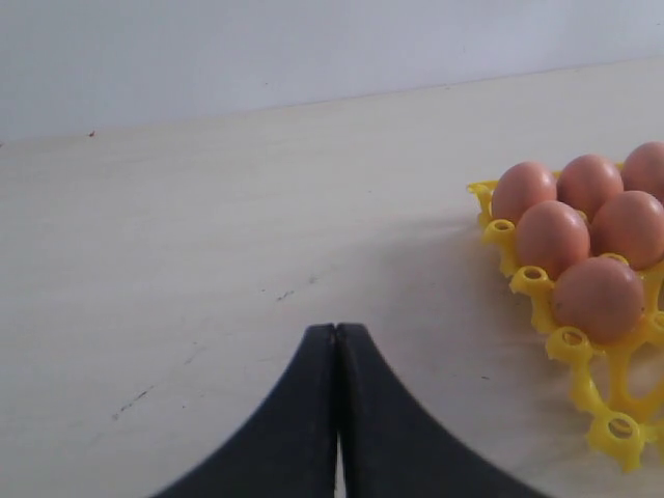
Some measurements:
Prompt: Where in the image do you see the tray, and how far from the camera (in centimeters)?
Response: x=607, y=432, 23.1cm

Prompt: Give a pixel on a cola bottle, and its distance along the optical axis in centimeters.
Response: I can't tell, because I don't see any cola bottle.

